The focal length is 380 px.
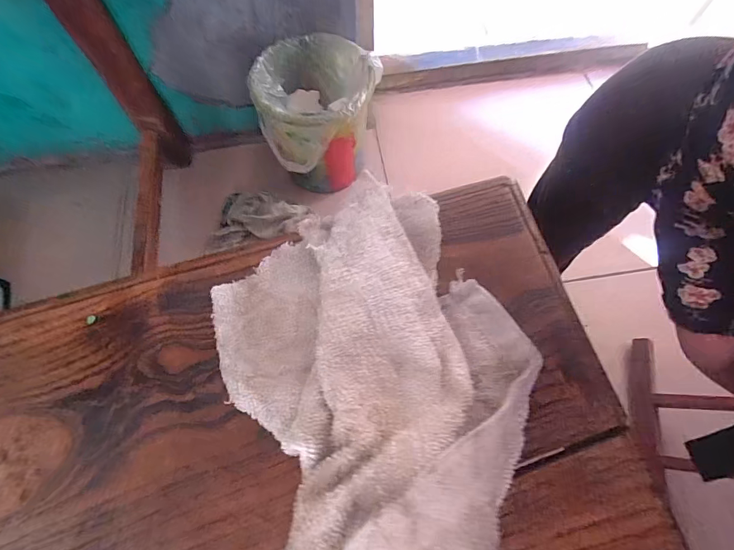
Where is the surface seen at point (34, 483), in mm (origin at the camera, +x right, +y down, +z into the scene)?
(-179, 112, 202)

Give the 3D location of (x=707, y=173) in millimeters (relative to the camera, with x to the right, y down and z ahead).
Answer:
(231, -69, 255)

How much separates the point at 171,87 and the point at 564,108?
111.4cm

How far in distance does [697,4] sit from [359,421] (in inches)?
54.44

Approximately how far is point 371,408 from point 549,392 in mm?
111

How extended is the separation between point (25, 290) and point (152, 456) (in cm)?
98.7

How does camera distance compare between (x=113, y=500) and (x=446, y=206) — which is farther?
(x=446, y=206)

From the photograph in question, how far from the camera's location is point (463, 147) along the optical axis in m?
1.246

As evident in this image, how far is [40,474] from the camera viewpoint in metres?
0.204

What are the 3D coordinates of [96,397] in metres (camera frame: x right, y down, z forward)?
(-0.157, 0.072, 0.218)

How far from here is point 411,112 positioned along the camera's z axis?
1130 millimetres

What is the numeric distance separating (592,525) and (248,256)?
0.249 meters

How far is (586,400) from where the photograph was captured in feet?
0.715

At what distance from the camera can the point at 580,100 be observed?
116.5cm

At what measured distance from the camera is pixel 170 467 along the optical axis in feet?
0.671

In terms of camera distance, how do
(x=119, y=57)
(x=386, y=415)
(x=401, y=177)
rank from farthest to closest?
(x=401, y=177)
(x=119, y=57)
(x=386, y=415)

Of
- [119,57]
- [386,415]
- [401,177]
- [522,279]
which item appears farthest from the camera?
[401,177]

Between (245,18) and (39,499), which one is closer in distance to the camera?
(39,499)

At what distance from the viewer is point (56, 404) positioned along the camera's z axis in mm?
217

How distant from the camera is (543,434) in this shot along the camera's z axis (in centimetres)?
21.1

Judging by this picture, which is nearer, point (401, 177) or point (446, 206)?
point (446, 206)

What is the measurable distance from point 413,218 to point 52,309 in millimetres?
240

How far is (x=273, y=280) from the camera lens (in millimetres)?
243
